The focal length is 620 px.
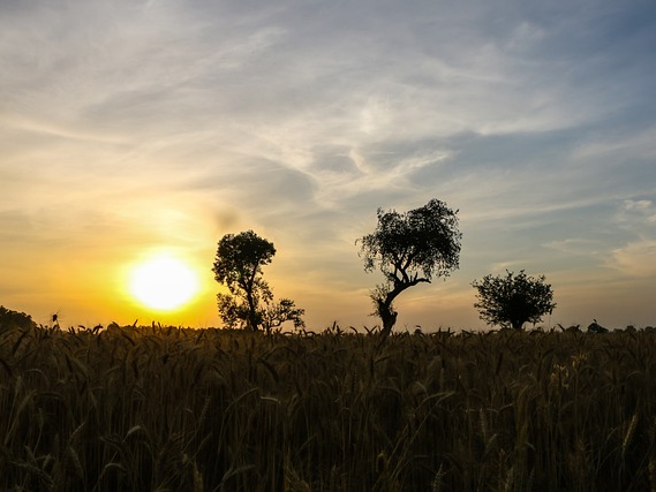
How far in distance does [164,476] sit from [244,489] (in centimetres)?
63

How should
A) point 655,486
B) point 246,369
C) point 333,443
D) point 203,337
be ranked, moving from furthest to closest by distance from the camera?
point 203,337, point 246,369, point 333,443, point 655,486

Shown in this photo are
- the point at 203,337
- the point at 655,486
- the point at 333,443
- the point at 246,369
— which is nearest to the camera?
the point at 655,486

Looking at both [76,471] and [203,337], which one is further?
[203,337]

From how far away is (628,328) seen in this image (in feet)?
42.5

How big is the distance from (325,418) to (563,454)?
180cm

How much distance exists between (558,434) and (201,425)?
9.06 feet

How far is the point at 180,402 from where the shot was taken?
4.64 m

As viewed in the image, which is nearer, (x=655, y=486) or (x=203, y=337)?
(x=655, y=486)

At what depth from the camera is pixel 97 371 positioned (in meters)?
6.00

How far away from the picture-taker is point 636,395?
5.78 metres

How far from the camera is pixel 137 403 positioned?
4.87 meters

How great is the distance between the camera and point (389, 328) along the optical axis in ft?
35.6

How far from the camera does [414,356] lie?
24.1ft

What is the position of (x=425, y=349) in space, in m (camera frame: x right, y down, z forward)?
(1.26, 1.33, 7.92)

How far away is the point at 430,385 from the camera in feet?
17.6

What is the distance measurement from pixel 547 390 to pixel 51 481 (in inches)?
155

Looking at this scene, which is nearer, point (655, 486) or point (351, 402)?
point (655, 486)

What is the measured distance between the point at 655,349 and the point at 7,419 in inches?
313

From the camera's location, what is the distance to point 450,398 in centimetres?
507

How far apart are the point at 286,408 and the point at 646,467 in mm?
2773

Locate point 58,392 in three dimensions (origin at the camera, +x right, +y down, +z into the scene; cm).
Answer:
(-204, 111, 472)

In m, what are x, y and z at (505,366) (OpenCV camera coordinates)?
(1.97, 1.35, 6.84)
